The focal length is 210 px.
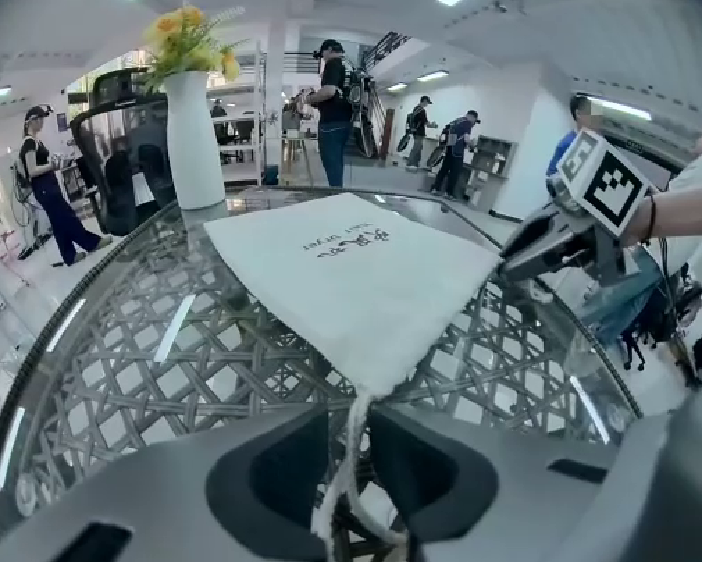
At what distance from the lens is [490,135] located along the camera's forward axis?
307.8cm

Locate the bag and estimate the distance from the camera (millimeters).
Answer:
[352,274], 193 millimeters

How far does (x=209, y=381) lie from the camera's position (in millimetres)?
113

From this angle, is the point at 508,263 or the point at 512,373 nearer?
the point at 512,373

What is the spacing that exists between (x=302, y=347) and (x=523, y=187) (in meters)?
4.50

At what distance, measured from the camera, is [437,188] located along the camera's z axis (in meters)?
3.83

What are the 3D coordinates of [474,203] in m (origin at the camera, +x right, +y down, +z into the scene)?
(2.175, -1.399, 3.340)

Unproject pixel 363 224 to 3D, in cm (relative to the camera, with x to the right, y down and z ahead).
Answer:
(1.7, -7.8, 28.5)

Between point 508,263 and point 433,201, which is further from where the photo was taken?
point 433,201

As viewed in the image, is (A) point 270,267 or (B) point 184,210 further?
(B) point 184,210

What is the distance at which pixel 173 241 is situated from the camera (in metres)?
0.24

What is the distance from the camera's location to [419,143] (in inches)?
162.55

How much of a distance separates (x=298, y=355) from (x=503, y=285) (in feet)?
0.87

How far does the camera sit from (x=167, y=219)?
287 mm

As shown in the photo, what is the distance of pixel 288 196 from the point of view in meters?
0.40

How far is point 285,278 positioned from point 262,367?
0.08 meters

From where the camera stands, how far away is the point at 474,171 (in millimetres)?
3423

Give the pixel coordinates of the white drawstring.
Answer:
(348, 483)

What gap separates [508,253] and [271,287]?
286mm
